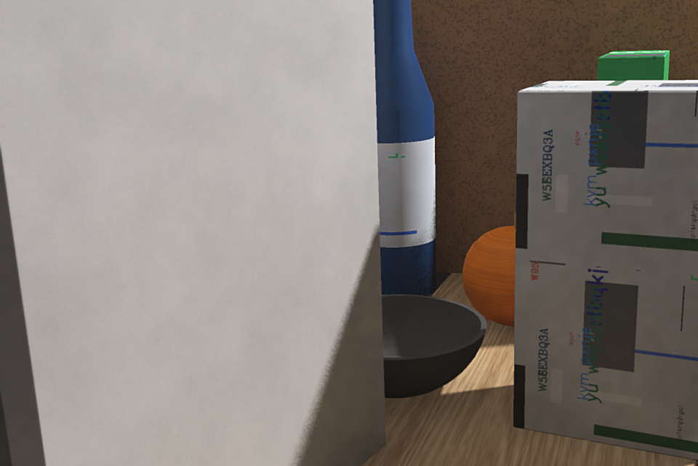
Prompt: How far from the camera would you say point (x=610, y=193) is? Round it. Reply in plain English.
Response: The camera is separated from point (x=610, y=193) by 35 centimeters.

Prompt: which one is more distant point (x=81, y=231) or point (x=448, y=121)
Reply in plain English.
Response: For point (x=81, y=231) versus point (x=448, y=121), the deeper object is point (x=448, y=121).

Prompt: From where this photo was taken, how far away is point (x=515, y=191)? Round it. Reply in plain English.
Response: Point (x=515, y=191) appears at a camera distance of 63 centimeters.

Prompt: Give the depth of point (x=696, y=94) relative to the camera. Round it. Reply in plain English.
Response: The depth of point (x=696, y=94) is 33 centimeters.

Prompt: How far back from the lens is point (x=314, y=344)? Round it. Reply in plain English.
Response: Point (x=314, y=344) is at a depth of 33 centimeters.

